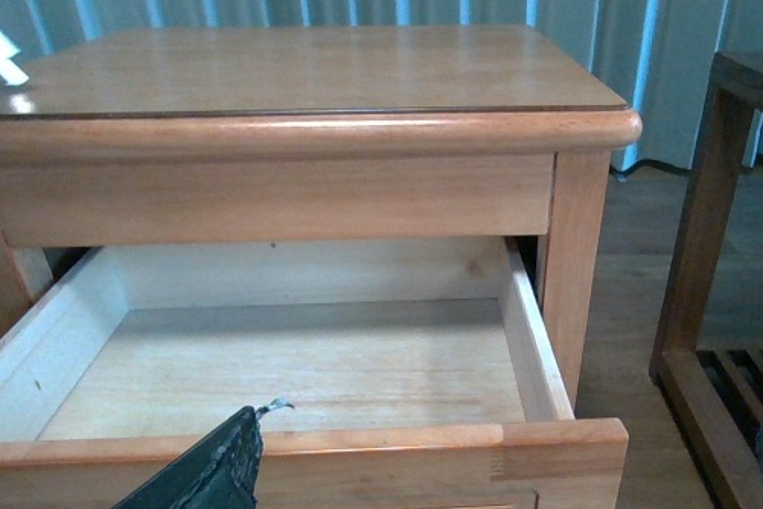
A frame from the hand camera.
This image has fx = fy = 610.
Question: lateral delta fingertips to the drawer at (297,372)
Answer: 12.6 centimeters to the left

Question: How far is the drawer at (297,372) in front of your fingers, counting only the gripper's forward direction?
Answer: 29.7 centimeters

